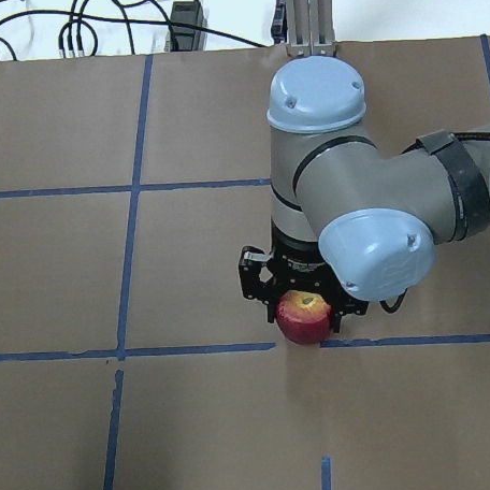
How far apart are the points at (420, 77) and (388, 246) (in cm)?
61.2
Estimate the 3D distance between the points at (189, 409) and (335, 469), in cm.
18.2
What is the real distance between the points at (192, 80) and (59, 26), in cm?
31.1
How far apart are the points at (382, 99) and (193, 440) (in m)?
0.538
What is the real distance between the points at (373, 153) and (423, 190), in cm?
5.4
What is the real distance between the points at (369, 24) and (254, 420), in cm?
71.6
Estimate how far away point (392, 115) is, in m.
1.025
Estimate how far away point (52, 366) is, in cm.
89.6
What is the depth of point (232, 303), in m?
0.913
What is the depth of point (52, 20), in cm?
123.4
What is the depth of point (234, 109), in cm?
104.0
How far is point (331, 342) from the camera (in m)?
0.879
